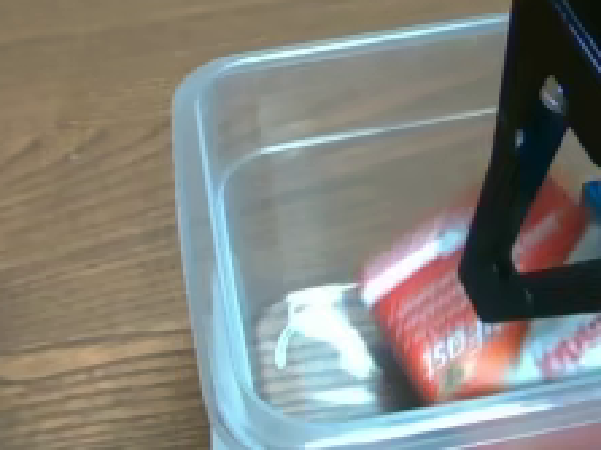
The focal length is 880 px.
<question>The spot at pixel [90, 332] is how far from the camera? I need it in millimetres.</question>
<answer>312 millimetres.</answer>
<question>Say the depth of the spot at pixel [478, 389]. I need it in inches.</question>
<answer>9.4 inches.</answer>
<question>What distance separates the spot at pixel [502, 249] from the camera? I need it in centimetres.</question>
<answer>18.6 centimetres.</answer>
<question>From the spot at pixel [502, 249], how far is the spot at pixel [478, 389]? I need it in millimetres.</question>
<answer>65 millimetres.</answer>
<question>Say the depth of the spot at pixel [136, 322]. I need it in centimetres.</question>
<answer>31.5 centimetres.</answer>
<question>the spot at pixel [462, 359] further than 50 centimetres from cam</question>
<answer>No.</answer>
